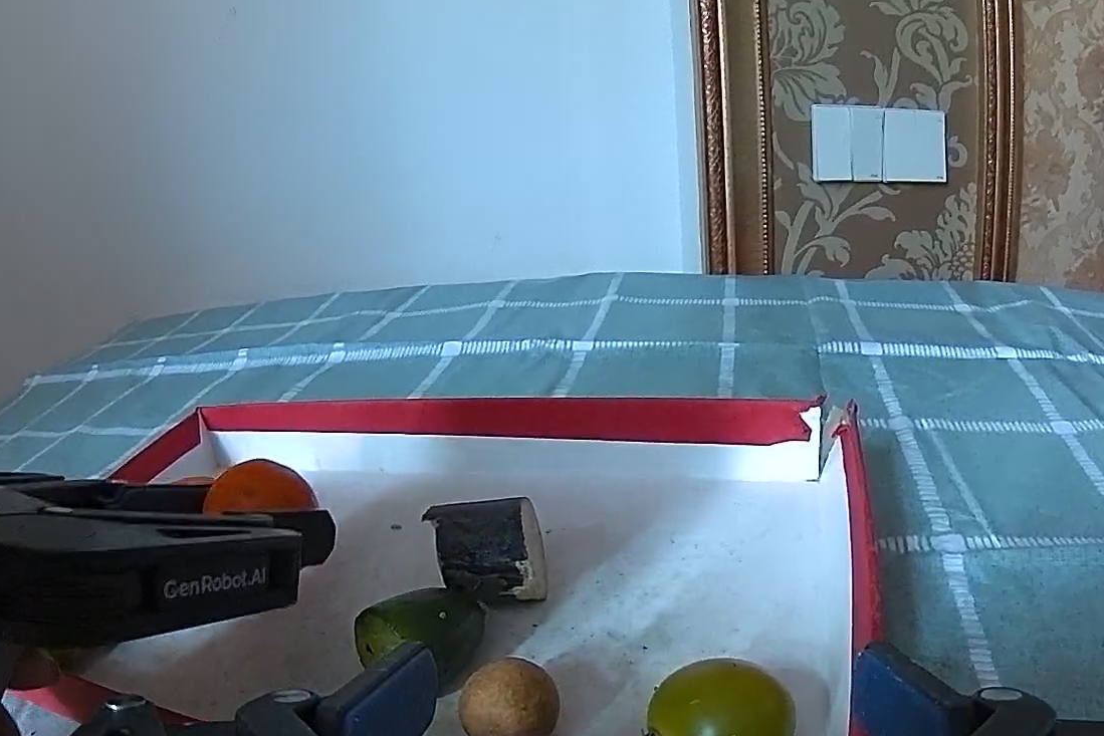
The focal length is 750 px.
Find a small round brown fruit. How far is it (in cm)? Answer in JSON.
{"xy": [511, 699], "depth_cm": 18.5}
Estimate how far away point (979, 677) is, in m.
0.207
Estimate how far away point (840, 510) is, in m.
0.271
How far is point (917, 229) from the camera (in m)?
0.833
